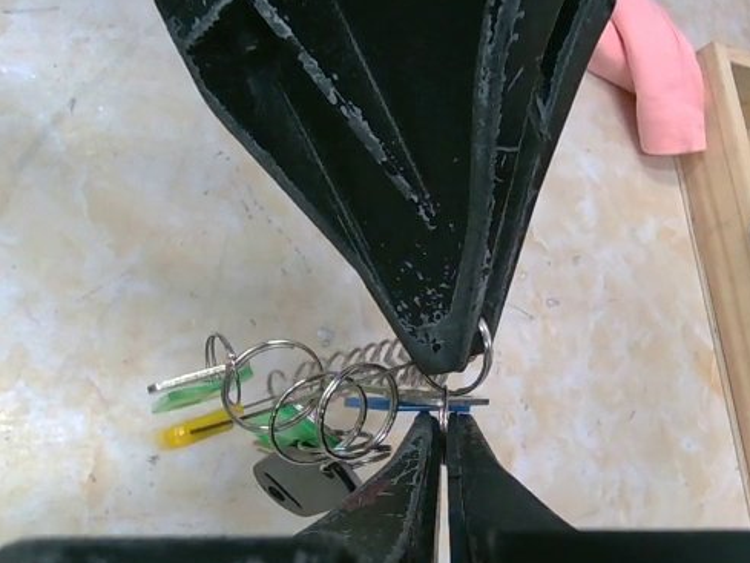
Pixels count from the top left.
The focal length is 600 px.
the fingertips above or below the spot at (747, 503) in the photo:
above
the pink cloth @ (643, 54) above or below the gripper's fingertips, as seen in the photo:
above
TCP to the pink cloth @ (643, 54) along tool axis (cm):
33
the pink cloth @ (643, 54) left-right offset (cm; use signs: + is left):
-13
